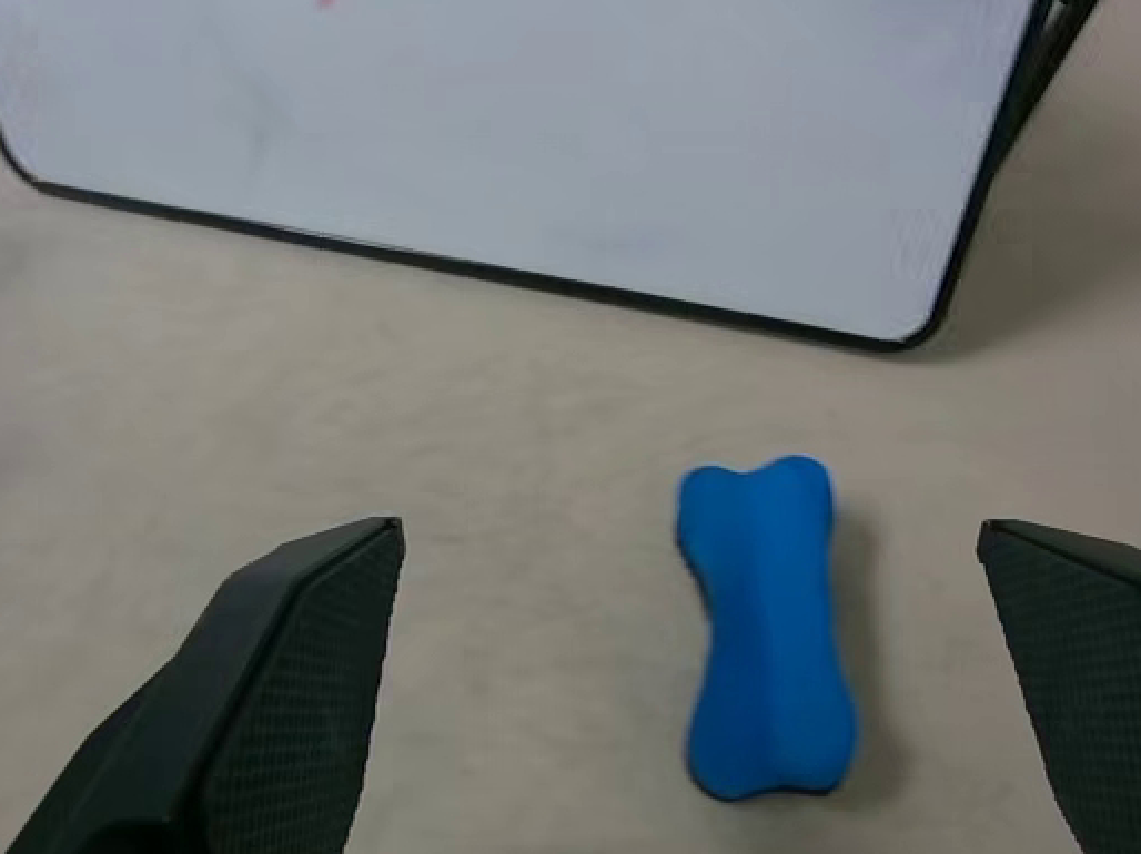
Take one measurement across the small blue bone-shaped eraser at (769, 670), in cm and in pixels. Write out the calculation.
Physical size ≈ 6.8 cm
Edge pixels: (761, 467), (774, 793)
Size in the image = √((774 − 761)² + (793 − 467)²) = 326 px
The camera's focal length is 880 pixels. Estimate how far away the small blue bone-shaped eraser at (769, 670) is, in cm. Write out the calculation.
Depth = focal length × physical size / size in the image = 880 × 6.8 / 326 = 18.4 cm
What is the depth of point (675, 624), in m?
0.195
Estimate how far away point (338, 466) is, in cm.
22.2
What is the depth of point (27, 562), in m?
0.205
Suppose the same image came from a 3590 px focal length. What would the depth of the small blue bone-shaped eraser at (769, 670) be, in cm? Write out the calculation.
Depth = focal length × physical size / size in the image = 3590 × 6.8 / 326 = 74.9 cm
